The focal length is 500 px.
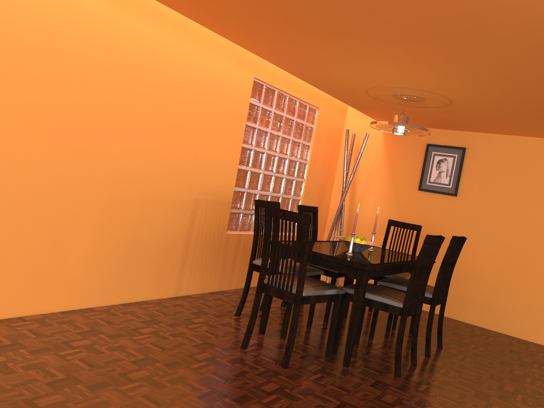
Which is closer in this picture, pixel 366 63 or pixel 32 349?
pixel 32 349

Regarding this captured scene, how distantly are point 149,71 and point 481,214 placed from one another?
10.3ft

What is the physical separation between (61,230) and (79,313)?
492mm

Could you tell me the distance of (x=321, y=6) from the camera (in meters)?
2.13

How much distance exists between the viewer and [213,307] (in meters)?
3.45

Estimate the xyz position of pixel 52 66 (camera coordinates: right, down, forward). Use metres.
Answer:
(-1.12, -0.70, 2.51)

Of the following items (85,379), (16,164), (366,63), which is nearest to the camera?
(85,379)

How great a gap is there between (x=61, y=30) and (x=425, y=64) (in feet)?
6.31

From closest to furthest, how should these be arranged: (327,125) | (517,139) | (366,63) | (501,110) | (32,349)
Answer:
(32,349)
(366,63)
(501,110)
(517,139)
(327,125)

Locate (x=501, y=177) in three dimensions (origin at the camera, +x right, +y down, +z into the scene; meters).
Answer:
(2.03, -0.24, 4.38)

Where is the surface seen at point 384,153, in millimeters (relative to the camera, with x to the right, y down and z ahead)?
(1135, -513, 4992)

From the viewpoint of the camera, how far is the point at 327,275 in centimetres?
363

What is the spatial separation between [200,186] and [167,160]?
387mm

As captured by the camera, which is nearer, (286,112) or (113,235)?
(113,235)

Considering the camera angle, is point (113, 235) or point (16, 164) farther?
point (113, 235)

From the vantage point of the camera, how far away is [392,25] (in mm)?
2203

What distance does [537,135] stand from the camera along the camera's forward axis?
414 centimetres

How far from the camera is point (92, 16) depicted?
2646 millimetres

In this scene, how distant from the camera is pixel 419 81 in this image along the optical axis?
3092mm

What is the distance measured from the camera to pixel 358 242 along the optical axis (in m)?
3.21

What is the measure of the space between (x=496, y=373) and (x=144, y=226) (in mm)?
2416

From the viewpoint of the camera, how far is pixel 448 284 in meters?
3.42

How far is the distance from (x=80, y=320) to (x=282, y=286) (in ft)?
3.71
